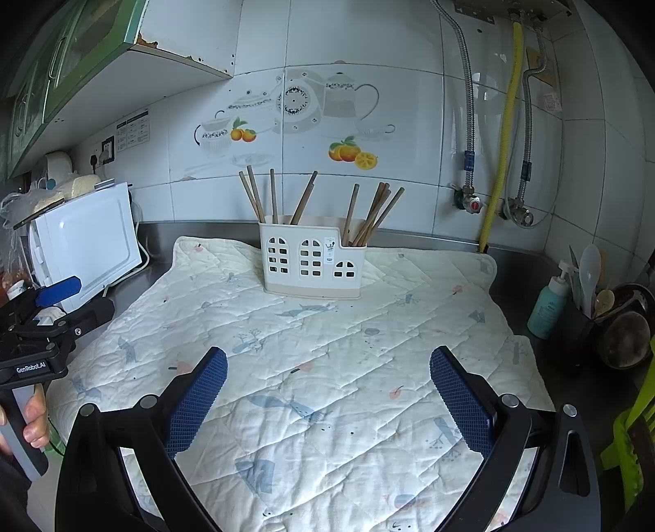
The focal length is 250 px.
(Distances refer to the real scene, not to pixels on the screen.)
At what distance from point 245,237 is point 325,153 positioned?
26.1 centimetres

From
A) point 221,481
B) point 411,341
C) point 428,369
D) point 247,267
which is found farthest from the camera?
point 247,267

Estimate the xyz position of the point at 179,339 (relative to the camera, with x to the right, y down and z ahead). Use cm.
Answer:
(-23.9, 10.0, 35.3)

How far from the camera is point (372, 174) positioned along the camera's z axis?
479 mm

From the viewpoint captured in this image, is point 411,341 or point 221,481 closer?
point 221,481

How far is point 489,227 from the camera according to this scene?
0.46 m

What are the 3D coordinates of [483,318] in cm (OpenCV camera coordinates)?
(30.5, 7.9, 42.0)

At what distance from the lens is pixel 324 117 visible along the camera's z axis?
17.23 inches

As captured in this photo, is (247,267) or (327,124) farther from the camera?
(247,267)

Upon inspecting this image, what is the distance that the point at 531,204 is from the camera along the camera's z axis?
417 millimetres

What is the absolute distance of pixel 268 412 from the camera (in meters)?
0.26

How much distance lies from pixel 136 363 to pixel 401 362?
0.40 meters

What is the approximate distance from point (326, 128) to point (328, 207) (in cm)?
17.2

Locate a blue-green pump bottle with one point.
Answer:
[547, 307]

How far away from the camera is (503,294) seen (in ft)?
1.67

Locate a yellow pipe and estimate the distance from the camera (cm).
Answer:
[506,135], 33.3 cm

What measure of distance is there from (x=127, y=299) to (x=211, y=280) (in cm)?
22.9

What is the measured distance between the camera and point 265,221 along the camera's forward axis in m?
0.47

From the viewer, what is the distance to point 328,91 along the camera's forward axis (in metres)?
0.41
